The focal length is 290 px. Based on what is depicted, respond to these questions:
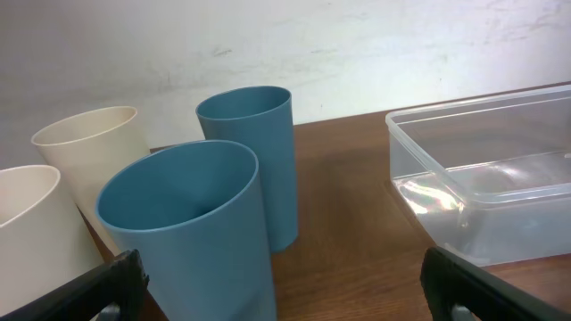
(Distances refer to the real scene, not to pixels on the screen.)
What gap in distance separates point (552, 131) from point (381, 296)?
352 millimetres

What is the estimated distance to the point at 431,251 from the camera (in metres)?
0.091

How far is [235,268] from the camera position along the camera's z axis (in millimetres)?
168

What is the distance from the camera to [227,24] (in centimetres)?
53.5

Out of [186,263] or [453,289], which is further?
[186,263]

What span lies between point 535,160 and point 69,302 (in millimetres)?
538

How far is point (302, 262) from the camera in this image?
0.311 metres

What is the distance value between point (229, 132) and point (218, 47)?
0.374 meters

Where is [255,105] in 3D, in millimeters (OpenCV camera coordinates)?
(-33, -60, 311)

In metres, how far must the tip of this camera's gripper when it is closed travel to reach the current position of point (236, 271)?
0.085

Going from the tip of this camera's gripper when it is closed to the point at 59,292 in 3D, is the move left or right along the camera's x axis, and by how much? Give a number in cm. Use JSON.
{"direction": "left", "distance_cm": 5.1}

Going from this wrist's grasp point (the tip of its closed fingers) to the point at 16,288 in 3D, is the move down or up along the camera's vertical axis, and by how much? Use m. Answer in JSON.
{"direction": "down", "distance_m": 0.050}

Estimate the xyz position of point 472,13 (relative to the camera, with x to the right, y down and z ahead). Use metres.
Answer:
(0.374, -0.297, 0.577)

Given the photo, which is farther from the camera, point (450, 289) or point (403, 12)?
point (403, 12)

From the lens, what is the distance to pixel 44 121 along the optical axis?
575mm

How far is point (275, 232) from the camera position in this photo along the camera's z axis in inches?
12.26

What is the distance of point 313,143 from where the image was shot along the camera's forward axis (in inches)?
21.50

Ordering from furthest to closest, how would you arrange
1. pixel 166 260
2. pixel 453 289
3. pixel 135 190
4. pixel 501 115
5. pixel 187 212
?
pixel 501 115 → pixel 187 212 → pixel 135 190 → pixel 166 260 → pixel 453 289

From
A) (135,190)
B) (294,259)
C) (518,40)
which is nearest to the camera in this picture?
(135,190)

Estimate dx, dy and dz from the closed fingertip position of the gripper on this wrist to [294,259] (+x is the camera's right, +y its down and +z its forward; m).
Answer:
(0.010, 0.074, 0.220)

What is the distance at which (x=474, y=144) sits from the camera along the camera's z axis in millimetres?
396

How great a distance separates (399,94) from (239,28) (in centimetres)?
36.7

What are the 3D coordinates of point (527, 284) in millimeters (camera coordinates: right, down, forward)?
(218, 112, 258)

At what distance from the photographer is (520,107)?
0.369 m

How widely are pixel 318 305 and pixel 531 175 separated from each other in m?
0.344

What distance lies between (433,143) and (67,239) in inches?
15.90

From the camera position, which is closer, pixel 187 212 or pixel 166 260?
pixel 166 260
